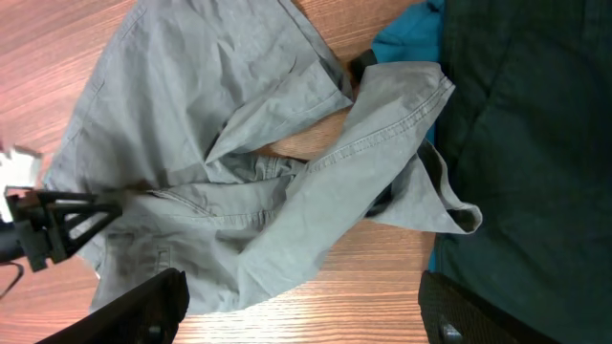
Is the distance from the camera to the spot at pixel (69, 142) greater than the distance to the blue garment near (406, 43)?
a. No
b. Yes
b.
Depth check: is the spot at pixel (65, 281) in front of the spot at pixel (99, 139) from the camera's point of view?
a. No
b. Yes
a.
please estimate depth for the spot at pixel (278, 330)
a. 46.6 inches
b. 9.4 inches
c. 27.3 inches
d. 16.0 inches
d.
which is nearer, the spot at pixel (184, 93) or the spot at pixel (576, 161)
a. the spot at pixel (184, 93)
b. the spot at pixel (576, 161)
b.
